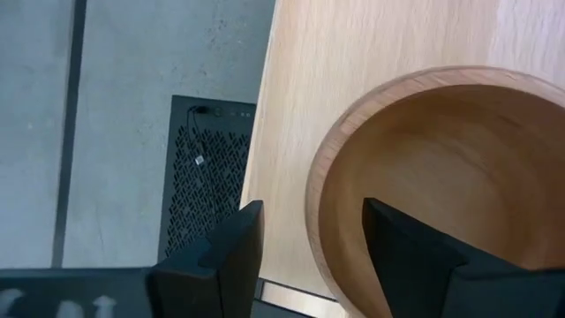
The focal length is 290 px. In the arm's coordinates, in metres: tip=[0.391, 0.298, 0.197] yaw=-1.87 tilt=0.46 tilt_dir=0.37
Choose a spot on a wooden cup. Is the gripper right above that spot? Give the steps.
Wooden cup: pixel (442, 177)
Where the gripper would land: (311, 211)
Offset right in the image ~ 0.054 m
Offset up in the image ~ 0.011 m
Image right, in the arm's axes = (cos(yaw), sin(yaw)) = (cos(-1.87), sin(-1.87)) = (-0.295, -0.956)
Image up, in the arm's axes = (-sin(yaw), cos(yaw)) = (0.956, -0.295)
Move = offset right * image right + offset up * image up = 0.054 * (-0.295, -0.956) + 0.011 * (0.956, -0.295) = (-0.005, -0.055) m
New position = tip + move = (0.391, 0.298) + (-0.005, -0.055) = (0.386, 0.243) m
Length of the move = sqrt((-0.005)**2 + (-0.055)**2) = 0.055 m
Lined up (within 0.02 m)? 0.055 >= 0.02, so no
